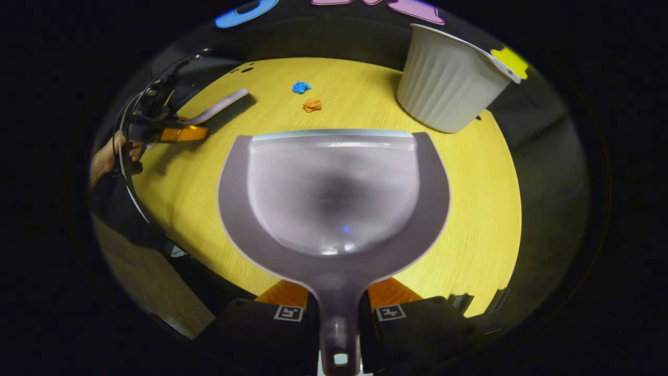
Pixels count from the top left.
can see the lilac plastic dustpan ... yes
depth of the spot at (x=349, y=139) ... 162 millimeters
